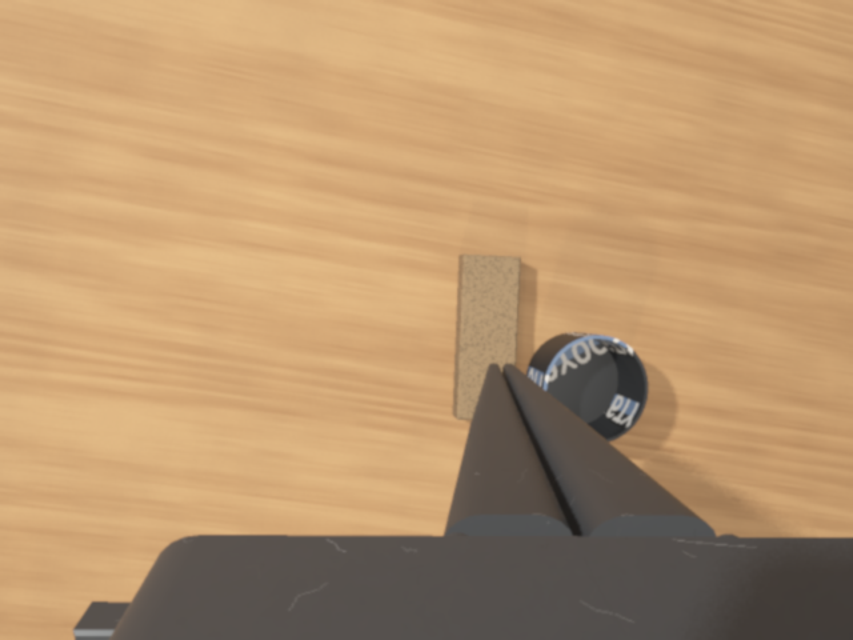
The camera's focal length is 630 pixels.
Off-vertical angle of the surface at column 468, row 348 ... 88°
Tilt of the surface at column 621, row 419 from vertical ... 1°
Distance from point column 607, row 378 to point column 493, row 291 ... 6.4 centimeters
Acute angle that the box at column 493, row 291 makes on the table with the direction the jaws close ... 88°
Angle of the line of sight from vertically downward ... 8°
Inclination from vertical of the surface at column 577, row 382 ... 90°
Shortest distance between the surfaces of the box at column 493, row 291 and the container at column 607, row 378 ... 0.7 centimeters
